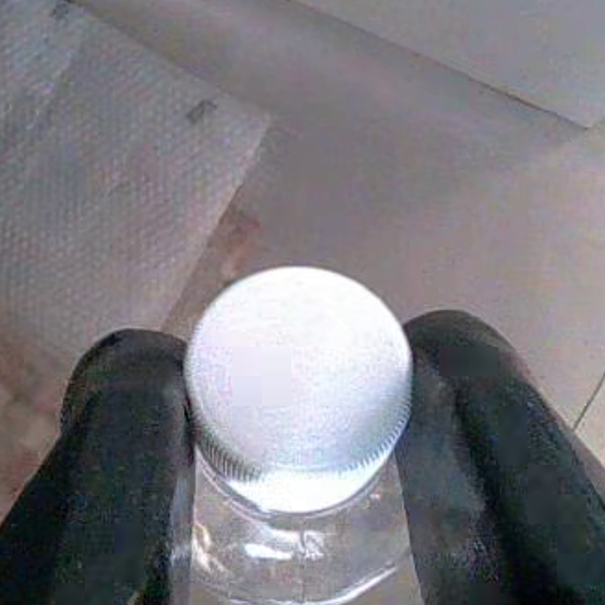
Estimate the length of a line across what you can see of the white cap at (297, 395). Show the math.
Physical size ≈ 3.0 cm
Edge pixels: (297, 268), (297, 511)
Size in the image = 511 - 268 = 243 px
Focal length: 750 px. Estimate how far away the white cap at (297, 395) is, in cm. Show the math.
Depth = focal length × physical size / size in the image = 750 × 3.0 / 243 = 9.3 cm
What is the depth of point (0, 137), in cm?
73.3
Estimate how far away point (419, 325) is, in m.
0.10
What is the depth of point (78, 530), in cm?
6.1
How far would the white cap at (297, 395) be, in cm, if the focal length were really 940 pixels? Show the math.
Depth = focal length × physical size / size in the image = 940 × 3.0 / 243 = 11.6 cm
